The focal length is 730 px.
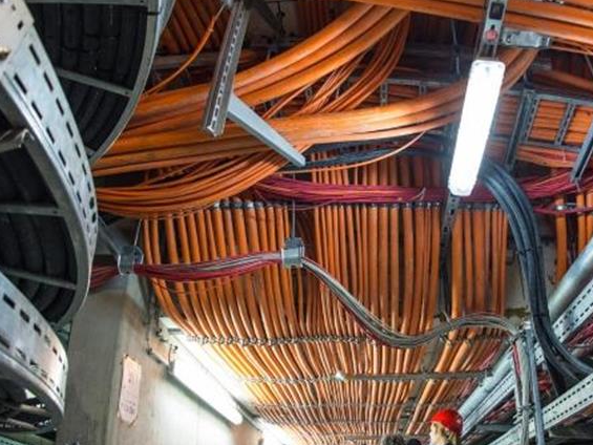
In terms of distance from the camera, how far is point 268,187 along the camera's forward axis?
123 inches

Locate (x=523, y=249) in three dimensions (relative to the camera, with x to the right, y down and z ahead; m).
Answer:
(0.90, 0.11, 2.87)

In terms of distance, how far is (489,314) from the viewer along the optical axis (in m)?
3.37

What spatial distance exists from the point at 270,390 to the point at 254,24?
11.0 feet

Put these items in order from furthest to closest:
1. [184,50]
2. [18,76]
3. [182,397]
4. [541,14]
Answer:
1. [182,397]
2. [184,50]
3. [541,14]
4. [18,76]

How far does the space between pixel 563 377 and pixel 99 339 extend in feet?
6.37

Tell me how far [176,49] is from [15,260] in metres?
1.34

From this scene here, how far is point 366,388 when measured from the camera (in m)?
5.55

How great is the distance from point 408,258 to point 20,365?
2.34 m

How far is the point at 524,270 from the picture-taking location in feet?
9.42

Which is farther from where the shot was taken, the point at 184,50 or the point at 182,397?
the point at 182,397

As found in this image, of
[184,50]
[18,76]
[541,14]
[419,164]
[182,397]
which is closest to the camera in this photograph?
[18,76]

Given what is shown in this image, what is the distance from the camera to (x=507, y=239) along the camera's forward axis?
3.40 meters

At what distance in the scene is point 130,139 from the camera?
259 cm

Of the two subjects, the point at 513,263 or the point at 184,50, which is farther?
the point at 513,263

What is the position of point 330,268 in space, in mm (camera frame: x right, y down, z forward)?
(153, 207, 3289)

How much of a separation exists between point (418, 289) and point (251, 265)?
83 centimetres

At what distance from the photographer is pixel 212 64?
9.11 feet

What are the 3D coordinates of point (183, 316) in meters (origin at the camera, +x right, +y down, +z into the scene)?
(-0.56, 0.47, 3.65)

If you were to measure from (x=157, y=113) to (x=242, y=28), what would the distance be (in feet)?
1.40

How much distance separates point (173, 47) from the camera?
269 cm

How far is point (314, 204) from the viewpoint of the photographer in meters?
3.21
